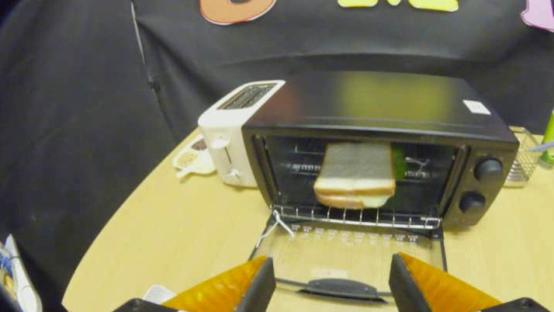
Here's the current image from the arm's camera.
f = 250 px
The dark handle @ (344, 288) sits 0.259 meters from the camera.
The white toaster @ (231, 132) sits 0.388 meters from the camera.
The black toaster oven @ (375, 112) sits 0.270 meters from the camera.
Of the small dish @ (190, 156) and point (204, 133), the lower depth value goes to point (204, 133).
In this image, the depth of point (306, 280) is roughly 0.282 meters.
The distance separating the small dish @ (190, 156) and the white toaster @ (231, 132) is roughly 0.249 meters.
